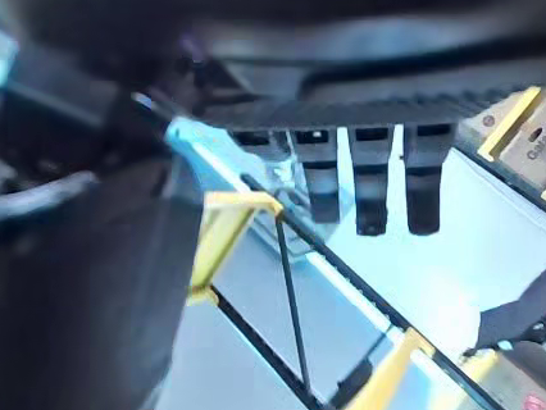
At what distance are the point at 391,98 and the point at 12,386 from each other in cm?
6.7

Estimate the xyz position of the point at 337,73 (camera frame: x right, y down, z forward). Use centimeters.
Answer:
(1.0, -1.9, 5.6)

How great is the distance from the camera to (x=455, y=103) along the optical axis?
62 millimetres

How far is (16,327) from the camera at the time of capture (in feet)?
0.162

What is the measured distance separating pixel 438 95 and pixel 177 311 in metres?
0.060

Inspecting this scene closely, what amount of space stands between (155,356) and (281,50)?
2.22 inches

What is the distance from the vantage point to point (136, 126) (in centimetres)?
5.8

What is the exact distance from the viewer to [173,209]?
6.6cm

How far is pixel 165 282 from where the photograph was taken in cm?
6.9

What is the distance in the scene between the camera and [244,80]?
6.1cm

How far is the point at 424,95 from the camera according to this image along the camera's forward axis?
6.0 centimetres

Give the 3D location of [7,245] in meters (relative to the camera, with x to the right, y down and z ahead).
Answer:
(-0.029, 0.005, 0.045)

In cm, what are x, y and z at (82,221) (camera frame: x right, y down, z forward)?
(-2.4, 0.2, 5.2)

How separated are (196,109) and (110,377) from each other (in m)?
0.045

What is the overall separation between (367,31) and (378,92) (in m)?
0.014

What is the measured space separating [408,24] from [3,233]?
0.053m

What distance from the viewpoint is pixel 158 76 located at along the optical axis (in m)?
0.056

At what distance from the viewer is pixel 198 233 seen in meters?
0.075
